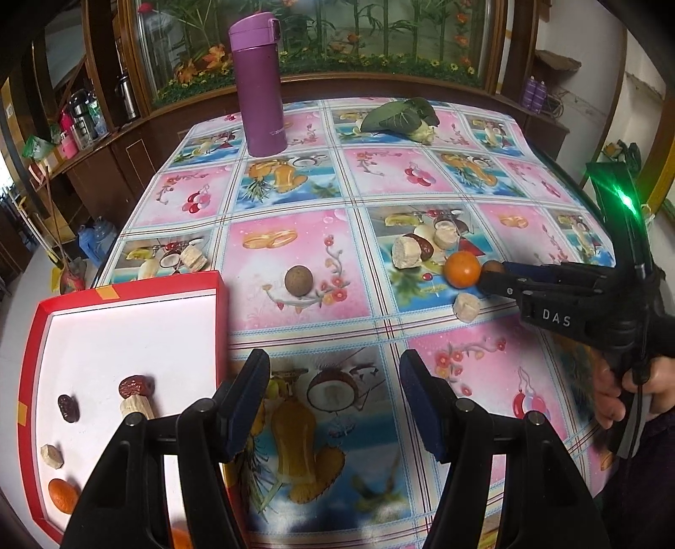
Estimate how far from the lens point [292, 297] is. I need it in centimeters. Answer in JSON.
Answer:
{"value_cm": 21}
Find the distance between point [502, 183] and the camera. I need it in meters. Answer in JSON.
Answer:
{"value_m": 0.32}
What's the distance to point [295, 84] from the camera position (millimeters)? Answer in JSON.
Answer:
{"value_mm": 893}
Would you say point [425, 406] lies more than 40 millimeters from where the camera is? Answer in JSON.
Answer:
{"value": true}
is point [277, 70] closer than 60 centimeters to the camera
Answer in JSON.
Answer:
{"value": true}
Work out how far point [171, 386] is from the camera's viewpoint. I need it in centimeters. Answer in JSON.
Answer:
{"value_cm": 15}
